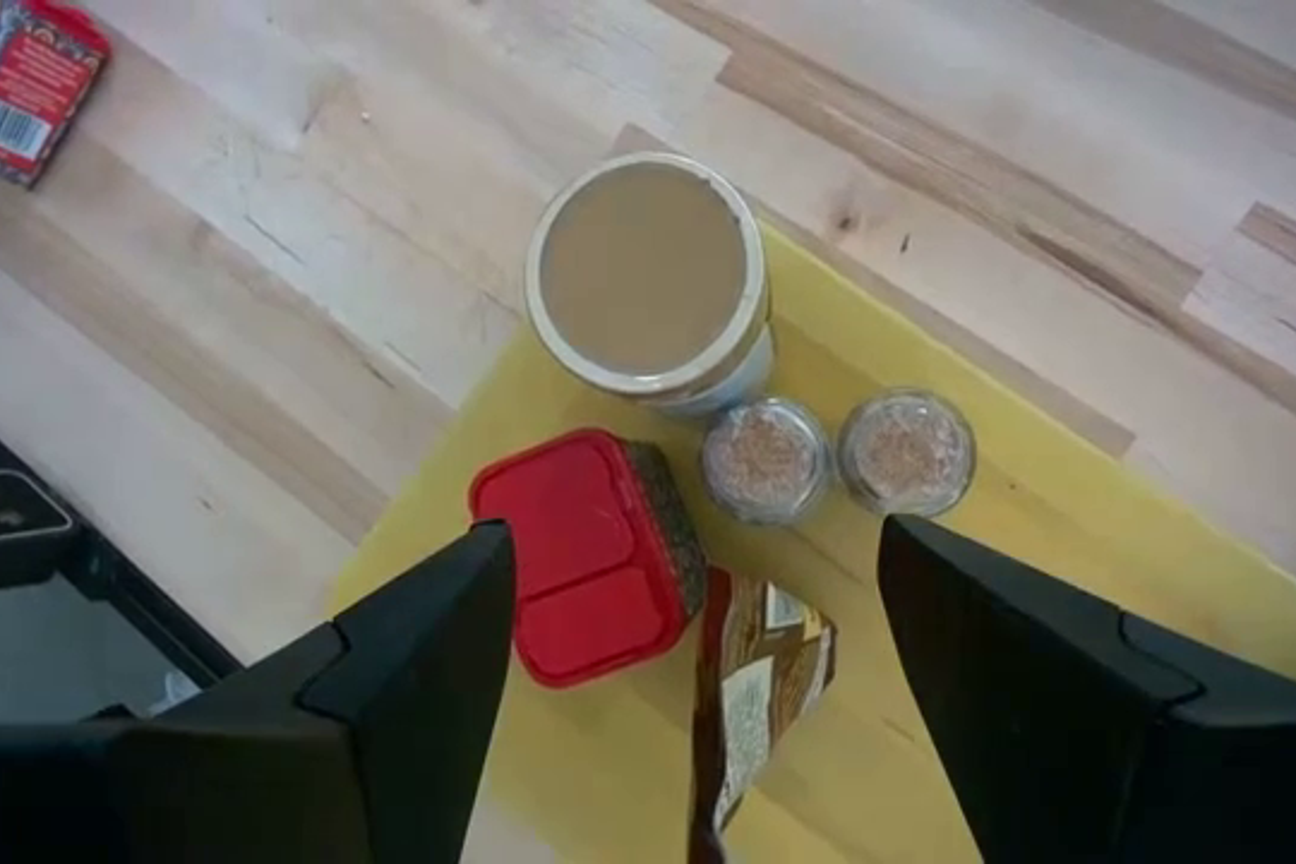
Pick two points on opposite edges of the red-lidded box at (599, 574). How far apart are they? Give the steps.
True size ≈ 6.4 cm
Endpoints: (552, 442), (632, 663)
Size in the image = √((632 − 552)² + (663 − 442)²) = 235 px
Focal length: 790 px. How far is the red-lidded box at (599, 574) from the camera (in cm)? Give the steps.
Distance from the camera = focal length × true size / size in the image = 790 × 6.4 / 235 = 21.5 cm
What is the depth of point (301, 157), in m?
0.336
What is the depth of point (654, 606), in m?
0.209
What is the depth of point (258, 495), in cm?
33.0
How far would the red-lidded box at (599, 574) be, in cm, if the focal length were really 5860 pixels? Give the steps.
Distance from the camera = focal length × true size / size in the image = 5860 × 6.4 / 235 = 159.6 cm
